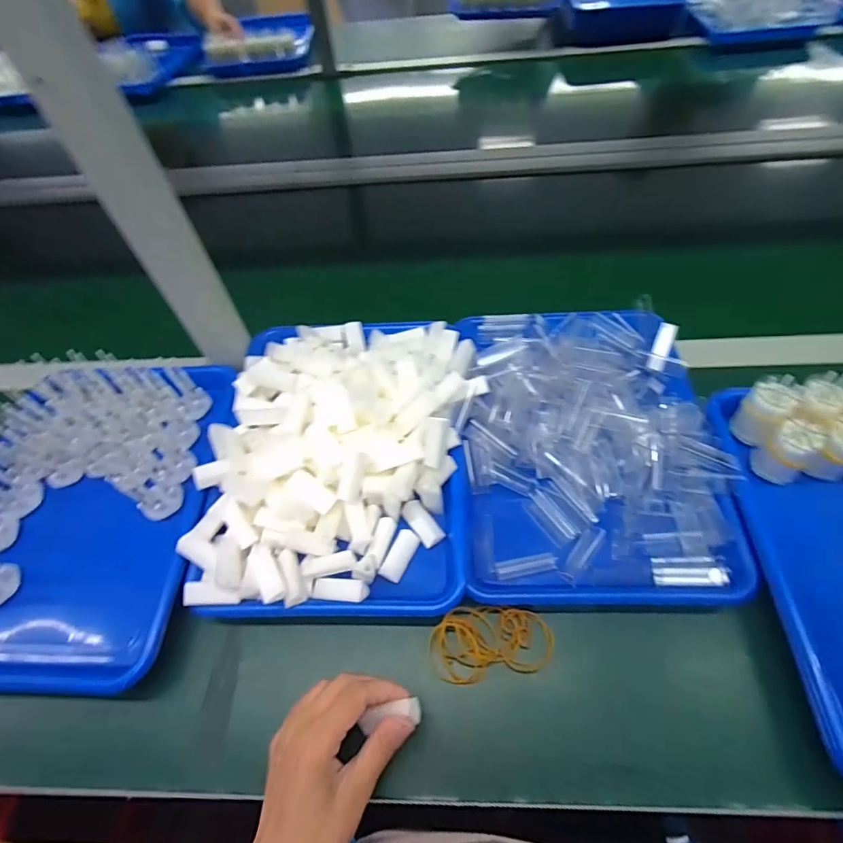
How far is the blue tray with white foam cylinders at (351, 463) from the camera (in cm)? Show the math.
Edge pixels: (185, 605), (471, 343)
Actual size ≈ 38.3 cm
Size in pixels = √((471 - 185)² + (605 - 343)²) = 388 px
Focal length ≈ 480 px
Depth = focal length × actual size / size in pixels = 480 × 38.3 / 388 = 47.4 cm
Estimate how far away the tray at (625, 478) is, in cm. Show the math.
Edge pixels: (466, 470), (736, 472)
Actual size ≈ 26.4 cm
Size in pixels = √((736 - 466)² + (472 - 470)²) = 270 px
Depth = focal length × actual size / size in pixels = 480 × 26.4 / 270 = 46.9 cm
